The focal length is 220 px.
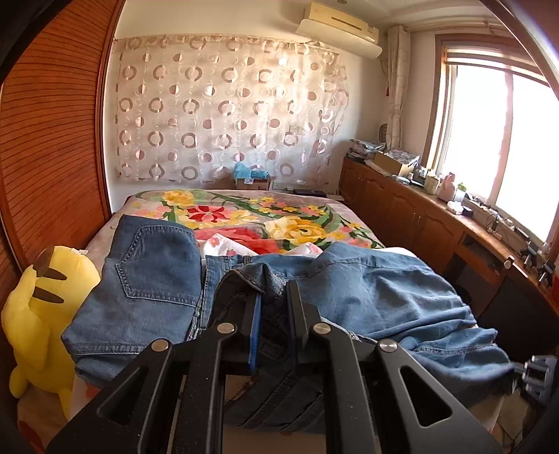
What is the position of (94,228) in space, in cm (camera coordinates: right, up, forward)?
(-88.6, 3.7, 78.0)

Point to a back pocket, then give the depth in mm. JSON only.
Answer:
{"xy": [157, 265], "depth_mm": 261}

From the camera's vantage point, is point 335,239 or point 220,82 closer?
point 335,239

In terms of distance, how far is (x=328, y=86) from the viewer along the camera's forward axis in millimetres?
1648

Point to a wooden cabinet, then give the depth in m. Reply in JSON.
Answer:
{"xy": [422, 218], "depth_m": 1.273}

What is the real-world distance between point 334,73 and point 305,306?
224.6 centimetres

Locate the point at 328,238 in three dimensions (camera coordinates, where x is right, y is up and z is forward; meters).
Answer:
(0.254, -0.014, 1.019)

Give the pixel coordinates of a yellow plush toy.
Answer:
[42,314]

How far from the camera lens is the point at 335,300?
270 millimetres

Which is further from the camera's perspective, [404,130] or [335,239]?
[404,130]

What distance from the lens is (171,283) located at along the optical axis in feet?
0.81

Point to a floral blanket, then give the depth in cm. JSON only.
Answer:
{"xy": [245, 213], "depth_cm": 113.3}

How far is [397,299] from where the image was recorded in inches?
11.93

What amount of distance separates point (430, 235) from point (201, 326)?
1.52 metres

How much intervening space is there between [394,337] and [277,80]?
2000 mm

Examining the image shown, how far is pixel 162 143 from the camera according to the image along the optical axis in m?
1.57

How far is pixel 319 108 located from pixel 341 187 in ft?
2.82

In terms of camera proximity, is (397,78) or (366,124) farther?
(366,124)

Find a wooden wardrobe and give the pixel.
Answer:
(52, 140)

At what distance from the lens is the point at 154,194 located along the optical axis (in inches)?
43.88

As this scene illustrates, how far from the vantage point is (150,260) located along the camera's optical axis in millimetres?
264

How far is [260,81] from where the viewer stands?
4.996 ft
